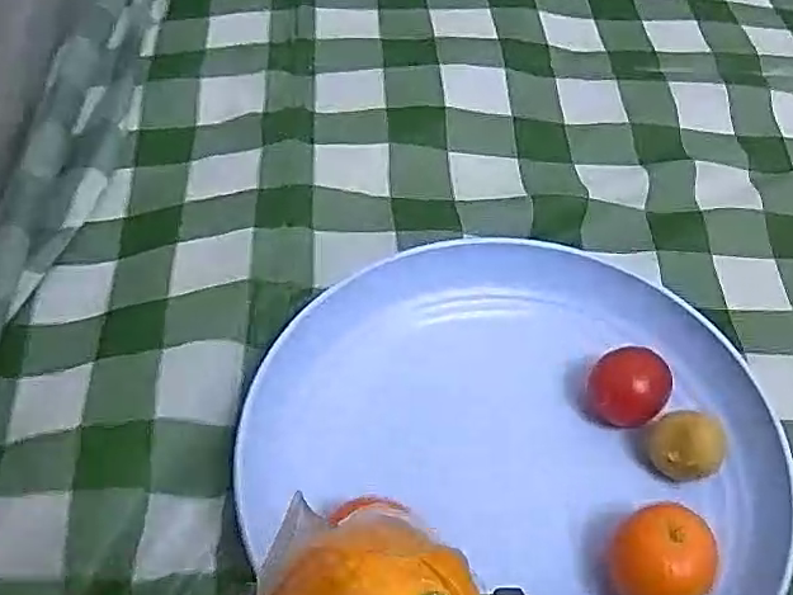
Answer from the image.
Consider the red fruit located at <628, 387>. Is the blue plate located at <410, 359> to its right or its left in the image? Return JSON.
Answer: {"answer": "left"}
Does the red fruit located at <628, 387> have a width larger than 80 millimetres? Return JSON.
Answer: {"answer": false}
What displacement of the blue plate located at <410, 359>, in camera-frame left/right, up/down and forward/back, would make it coincide with the brownish fruit located at <685, 444>? (Unit: millimetres) Positive means right and up and forward. Return JSON.
Answer: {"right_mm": 97, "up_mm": -30, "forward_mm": -29}
